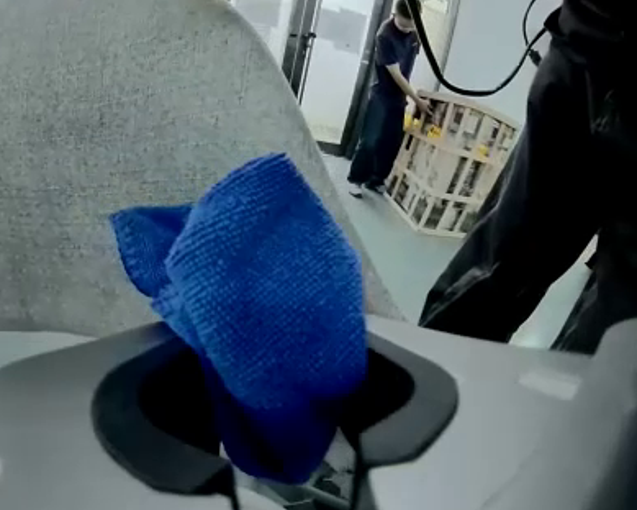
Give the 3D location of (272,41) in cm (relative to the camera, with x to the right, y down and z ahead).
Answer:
(-37.1, -194.6, 170.7)

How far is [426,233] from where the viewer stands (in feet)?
6.11

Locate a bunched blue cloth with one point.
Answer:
(261, 304)

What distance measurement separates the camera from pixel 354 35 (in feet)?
6.03

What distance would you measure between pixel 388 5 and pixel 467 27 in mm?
1106

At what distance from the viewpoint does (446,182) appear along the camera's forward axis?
64.11 inches

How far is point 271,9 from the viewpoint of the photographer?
4.924 ft

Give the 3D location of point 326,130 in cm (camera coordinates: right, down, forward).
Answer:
(11.7, -131.6, 241.9)

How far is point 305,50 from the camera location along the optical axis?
1820mm

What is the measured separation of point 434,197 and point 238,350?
1.85 m

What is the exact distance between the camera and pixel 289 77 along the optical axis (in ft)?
6.44

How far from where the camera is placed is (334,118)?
2360 mm

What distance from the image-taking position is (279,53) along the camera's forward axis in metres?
1.79
